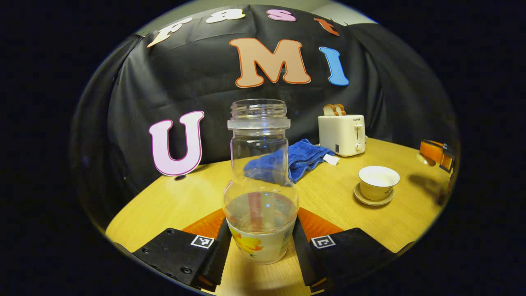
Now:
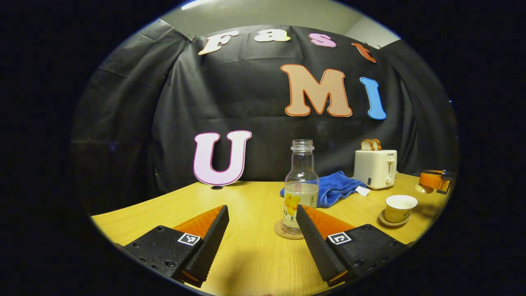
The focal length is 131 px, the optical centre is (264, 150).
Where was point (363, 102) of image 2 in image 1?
[323, 70]
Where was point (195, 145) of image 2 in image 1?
[150, 138]
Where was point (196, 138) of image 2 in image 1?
[150, 130]
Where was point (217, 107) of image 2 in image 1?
[166, 93]
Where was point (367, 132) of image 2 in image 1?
[328, 97]
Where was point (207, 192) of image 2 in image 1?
[173, 184]
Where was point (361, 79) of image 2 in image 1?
[320, 48]
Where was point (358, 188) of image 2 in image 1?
[326, 156]
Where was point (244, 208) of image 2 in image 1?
[211, 193]
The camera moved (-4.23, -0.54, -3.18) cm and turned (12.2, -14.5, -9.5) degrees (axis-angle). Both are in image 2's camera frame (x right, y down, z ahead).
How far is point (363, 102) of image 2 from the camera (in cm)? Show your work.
Same point in image 1: (323, 70)
Lens distortion: too large to triangulate
Depth: about 56.8 cm
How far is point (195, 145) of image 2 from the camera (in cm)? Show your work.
Same point in image 1: (150, 138)
Lens distortion: too large to triangulate
Depth: about 66.5 cm
